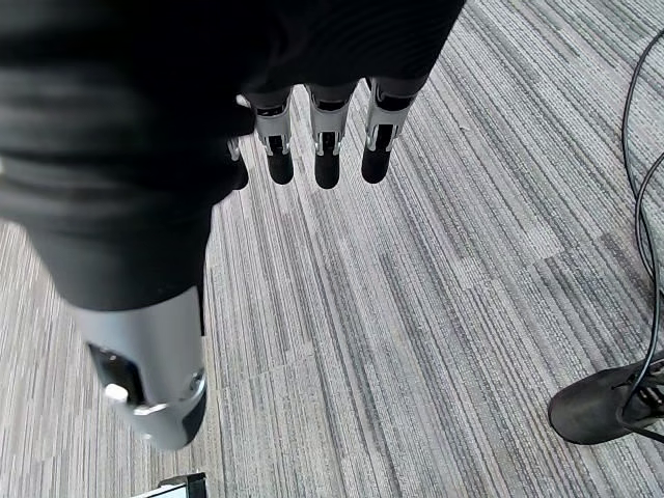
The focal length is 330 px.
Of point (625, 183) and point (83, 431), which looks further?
point (83, 431)

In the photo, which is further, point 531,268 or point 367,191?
point 367,191

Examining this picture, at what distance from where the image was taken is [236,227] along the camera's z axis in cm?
88.4

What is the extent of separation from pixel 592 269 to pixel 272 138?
51.7cm

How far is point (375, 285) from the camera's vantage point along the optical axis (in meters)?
0.618

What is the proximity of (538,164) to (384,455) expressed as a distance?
537 millimetres

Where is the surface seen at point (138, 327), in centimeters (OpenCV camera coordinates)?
(-3.3, 1.2, 6.2)

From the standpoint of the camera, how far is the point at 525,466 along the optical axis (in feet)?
1.482

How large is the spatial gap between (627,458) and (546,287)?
0.226 meters

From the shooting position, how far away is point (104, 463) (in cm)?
78.6

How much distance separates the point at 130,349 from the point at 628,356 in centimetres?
57.1

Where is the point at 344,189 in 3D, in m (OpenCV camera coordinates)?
(0.061, -0.162, 0.701)

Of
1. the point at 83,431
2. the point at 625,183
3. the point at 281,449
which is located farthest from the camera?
the point at 83,431

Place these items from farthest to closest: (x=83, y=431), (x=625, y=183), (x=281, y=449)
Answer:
(x=83, y=431) > (x=281, y=449) > (x=625, y=183)

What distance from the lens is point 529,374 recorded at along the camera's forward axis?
0.470m

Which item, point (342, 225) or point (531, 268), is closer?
point (531, 268)

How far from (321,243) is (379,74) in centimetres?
63.2

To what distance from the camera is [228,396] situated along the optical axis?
2.475 ft

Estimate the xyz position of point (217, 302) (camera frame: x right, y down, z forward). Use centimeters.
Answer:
(-25.9, 9.8, 85.6)

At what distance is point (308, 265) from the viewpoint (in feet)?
2.337

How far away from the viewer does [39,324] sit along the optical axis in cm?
103.7

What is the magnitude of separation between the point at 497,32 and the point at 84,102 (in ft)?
2.602

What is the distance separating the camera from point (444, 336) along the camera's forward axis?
1.764 feet
